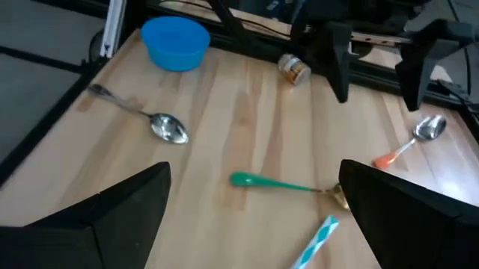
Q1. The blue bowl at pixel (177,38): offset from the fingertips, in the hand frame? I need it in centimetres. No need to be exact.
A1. Left: 13 cm, up: 6 cm, forward: 40 cm.

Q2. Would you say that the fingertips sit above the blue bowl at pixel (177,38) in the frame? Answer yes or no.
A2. No.

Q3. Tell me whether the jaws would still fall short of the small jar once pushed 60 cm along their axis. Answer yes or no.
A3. No.

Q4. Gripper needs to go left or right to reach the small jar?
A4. Right.

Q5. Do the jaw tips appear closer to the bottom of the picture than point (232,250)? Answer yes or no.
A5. No.

